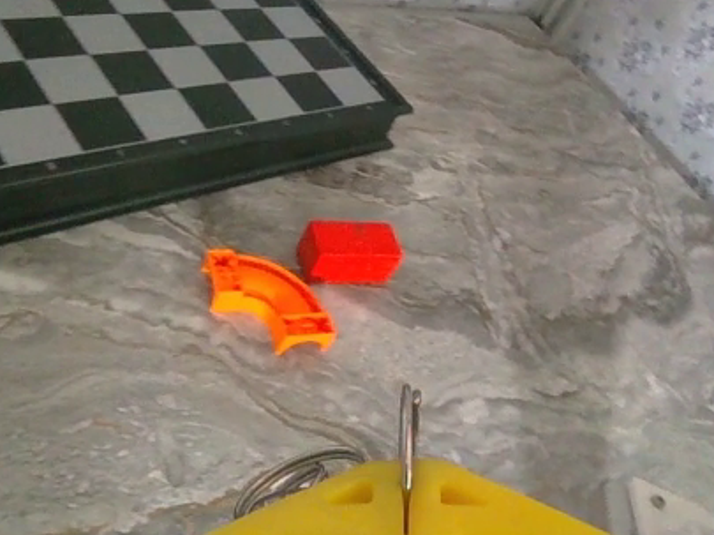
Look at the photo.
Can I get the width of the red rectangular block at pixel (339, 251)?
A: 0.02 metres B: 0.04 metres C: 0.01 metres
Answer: B
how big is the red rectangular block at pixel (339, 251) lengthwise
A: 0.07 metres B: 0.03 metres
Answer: A
